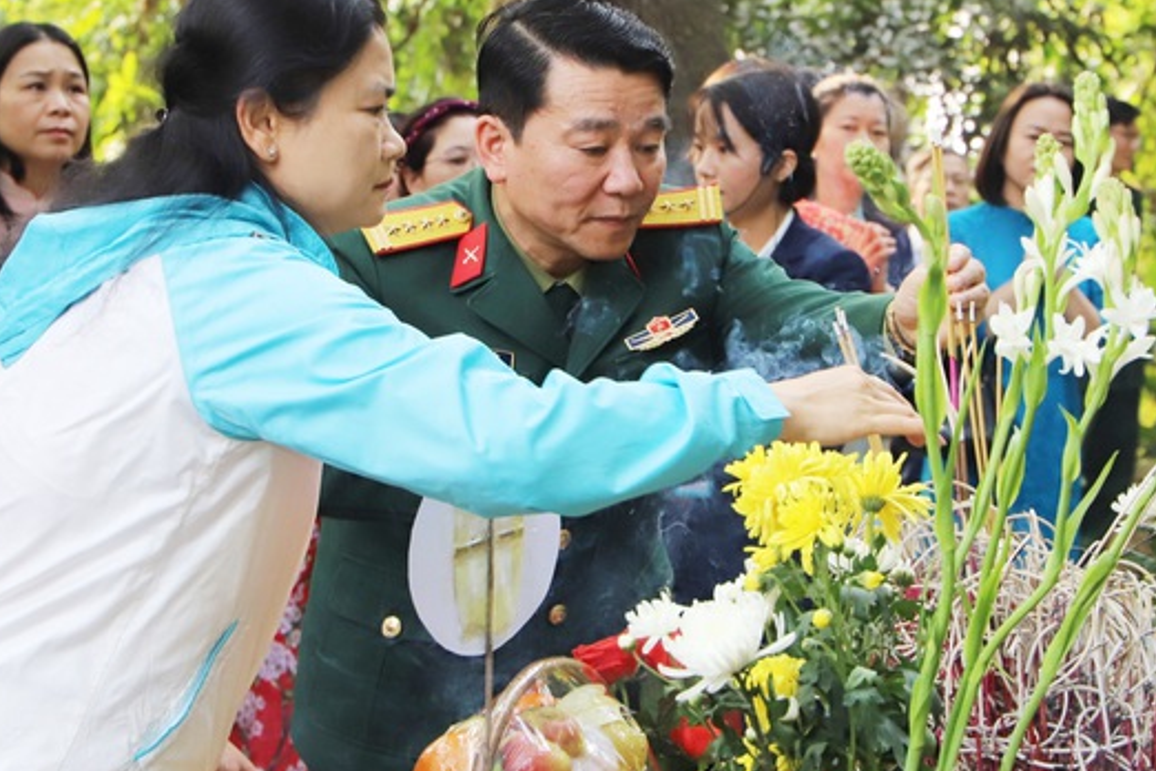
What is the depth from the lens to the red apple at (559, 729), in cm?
184.9
